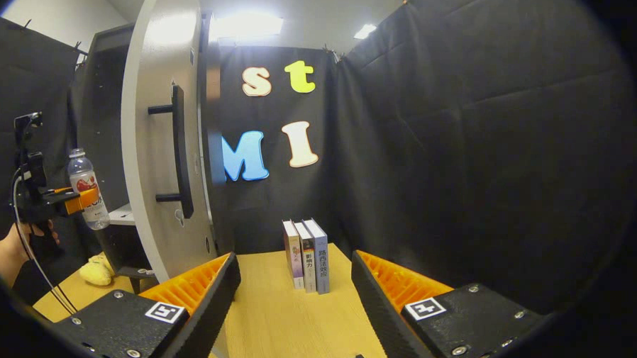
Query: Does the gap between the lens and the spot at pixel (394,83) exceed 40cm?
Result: yes
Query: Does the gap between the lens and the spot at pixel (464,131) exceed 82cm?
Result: no
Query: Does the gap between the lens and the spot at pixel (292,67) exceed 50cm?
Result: yes
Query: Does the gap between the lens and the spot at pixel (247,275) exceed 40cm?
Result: yes
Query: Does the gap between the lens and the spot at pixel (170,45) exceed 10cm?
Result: yes
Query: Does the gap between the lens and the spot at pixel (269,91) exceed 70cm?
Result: yes
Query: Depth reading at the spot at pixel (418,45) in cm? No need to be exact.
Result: About 68cm.
